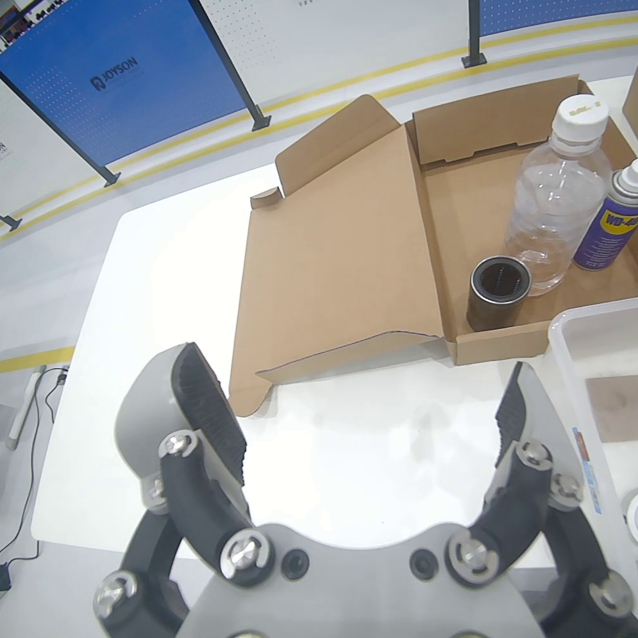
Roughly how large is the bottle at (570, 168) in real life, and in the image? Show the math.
Actual span ≈ 12.6 cm
Edges: (521, 261), (604, 104)
Span in the image = √((604 − 521)² + (261 − 104)²) = 178 px
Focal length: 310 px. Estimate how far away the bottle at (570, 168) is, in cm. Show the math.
Depth = focal length × actual span ÷ span in the image = 310 × 12.6 ÷ 178 = 21.9 cm
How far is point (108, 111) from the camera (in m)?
2.109
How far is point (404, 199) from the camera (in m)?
0.343
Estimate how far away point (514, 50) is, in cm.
176.7
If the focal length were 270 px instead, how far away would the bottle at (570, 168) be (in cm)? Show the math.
Depth = focal length × actual span ÷ span in the image = 270 × 12.6 ÷ 178 = 19.1 cm
